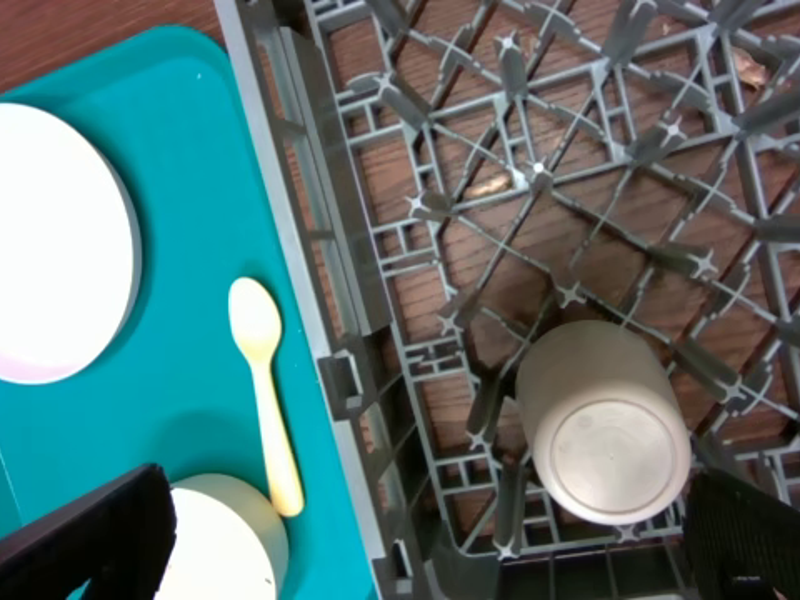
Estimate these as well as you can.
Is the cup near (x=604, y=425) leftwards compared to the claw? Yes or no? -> no
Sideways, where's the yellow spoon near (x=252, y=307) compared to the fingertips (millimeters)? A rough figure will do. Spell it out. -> one hundred ten millimetres left
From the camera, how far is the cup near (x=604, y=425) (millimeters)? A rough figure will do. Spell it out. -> one hundred ninety-six millimetres
